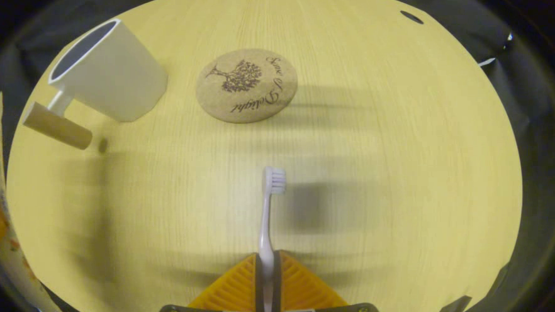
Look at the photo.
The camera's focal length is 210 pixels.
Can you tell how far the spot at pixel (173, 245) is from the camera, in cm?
That's 12.9 cm.

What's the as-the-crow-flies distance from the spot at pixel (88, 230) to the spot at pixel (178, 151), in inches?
I'd say 5.5 in.

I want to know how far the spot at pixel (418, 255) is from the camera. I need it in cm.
It's about 12.9 cm away.

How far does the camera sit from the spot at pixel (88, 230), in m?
Its depth is about 0.128 m.

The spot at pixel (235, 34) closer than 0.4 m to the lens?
Yep.

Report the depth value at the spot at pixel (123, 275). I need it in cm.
It's roughly 11.8 cm from the lens.

